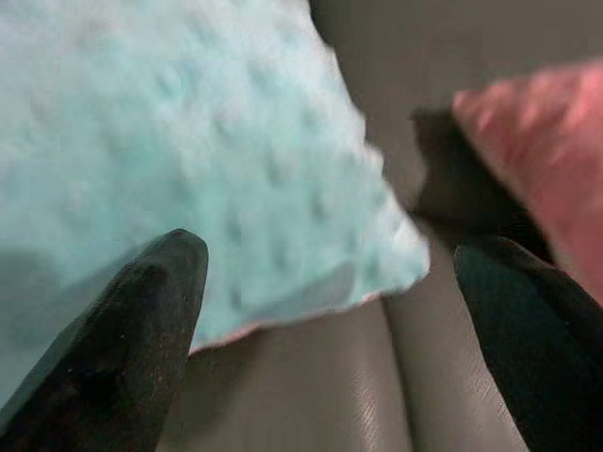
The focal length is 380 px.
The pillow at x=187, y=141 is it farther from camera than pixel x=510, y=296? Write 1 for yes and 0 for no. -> 1
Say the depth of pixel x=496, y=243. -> About 9 cm.
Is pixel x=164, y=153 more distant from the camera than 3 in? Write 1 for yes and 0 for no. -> 1
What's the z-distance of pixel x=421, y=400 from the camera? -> About 18 cm.
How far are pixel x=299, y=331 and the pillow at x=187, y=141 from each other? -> About 11 cm.
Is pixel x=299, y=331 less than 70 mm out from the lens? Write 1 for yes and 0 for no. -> 0
